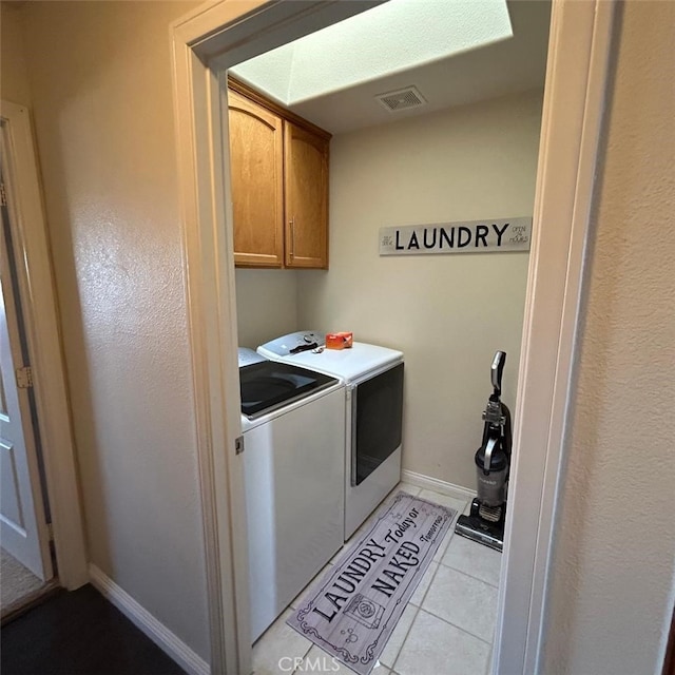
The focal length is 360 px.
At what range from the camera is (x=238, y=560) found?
3.94 ft

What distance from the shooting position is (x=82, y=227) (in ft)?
4.26

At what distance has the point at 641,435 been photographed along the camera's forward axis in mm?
537

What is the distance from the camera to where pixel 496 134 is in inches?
75.4

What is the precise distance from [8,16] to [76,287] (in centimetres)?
98

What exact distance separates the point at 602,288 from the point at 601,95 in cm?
26

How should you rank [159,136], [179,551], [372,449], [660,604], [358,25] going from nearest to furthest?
[660,604], [159,136], [179,551], [358,25], [372,449]

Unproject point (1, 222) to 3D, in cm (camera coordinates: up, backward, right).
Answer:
(46, -143, -132)

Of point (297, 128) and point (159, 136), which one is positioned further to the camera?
point (297, 128)

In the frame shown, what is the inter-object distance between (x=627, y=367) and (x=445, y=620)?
1.54 meters

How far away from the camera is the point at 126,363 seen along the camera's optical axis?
129 centimetres

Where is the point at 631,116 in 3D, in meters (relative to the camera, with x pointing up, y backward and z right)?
(0.30, -0.49, 0.40)

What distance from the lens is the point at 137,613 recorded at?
4.90 ft

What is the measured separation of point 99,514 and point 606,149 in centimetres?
207

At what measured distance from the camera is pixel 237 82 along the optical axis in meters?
1.67

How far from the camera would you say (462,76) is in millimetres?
1654

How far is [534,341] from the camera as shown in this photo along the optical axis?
58cm

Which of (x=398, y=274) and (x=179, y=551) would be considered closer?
(x=179, y=551)

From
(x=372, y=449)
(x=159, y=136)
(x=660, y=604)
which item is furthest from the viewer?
(x=372, y=449)

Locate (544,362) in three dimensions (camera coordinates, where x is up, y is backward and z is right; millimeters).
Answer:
(-39, -573, 328)

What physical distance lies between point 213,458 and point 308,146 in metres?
1.87

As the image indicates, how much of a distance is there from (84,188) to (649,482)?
5.53 feet

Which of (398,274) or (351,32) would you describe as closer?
(351,32)
